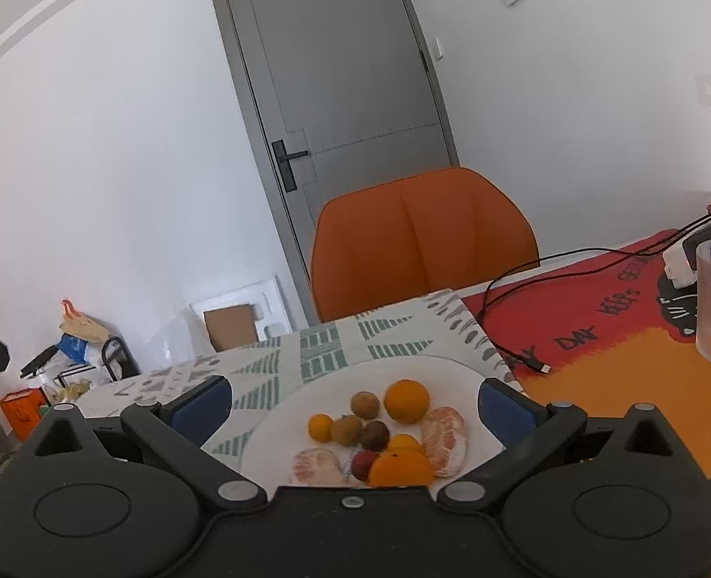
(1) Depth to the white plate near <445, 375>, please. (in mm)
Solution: 320 mm
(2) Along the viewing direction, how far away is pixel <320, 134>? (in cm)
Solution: 159.5 cm
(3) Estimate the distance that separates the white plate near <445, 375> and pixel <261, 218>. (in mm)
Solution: 1500 mm
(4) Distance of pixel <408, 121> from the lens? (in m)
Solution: 1.611 m
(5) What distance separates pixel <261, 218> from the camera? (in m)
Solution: 1.680 m
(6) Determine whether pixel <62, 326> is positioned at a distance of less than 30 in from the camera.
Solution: no
